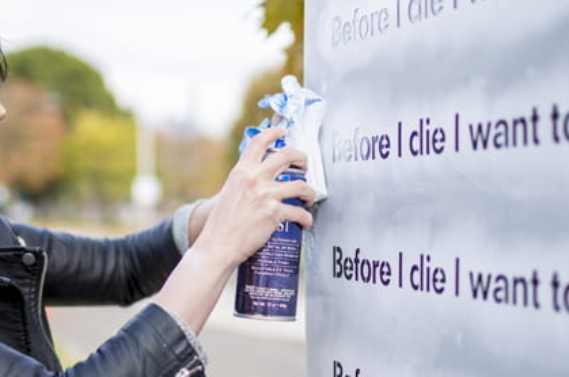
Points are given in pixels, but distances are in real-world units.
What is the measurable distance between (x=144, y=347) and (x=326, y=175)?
51 centimetres

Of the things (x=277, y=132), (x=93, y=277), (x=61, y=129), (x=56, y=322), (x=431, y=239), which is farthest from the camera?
(x=61, y=129)

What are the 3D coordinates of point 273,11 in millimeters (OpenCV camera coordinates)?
(-32, -511, 2217)

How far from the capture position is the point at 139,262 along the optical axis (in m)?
2.15

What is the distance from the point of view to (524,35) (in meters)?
1.09

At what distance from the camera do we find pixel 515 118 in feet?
3.62

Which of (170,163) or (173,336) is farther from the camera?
(170,163)

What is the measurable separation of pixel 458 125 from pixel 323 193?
40 cm

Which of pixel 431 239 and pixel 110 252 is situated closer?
pixel 431 239

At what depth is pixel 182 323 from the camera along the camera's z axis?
1.37 meters

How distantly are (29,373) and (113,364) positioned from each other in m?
0.14

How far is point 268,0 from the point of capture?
223 centimetres

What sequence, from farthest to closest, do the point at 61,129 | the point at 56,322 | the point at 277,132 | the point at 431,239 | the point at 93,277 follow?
the point at 61,129
the point at 56,322
the point at 93,277
the point at 277,132
the point at 431,239

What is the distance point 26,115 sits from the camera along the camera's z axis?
173 feet

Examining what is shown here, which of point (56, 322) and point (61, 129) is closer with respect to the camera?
point (56, 322)

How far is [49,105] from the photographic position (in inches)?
2207

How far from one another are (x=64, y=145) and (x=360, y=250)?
58.7 m

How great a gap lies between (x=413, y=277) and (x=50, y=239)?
46.8 inches

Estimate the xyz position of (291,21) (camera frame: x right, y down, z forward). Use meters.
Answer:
(0.02, -0.49, 2.25)

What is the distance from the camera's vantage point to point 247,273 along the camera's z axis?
4.94 ft

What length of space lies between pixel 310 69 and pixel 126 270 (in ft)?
2.84

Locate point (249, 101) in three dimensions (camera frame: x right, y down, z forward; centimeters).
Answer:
(-188, -462, 4049)

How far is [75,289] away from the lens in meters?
2.15
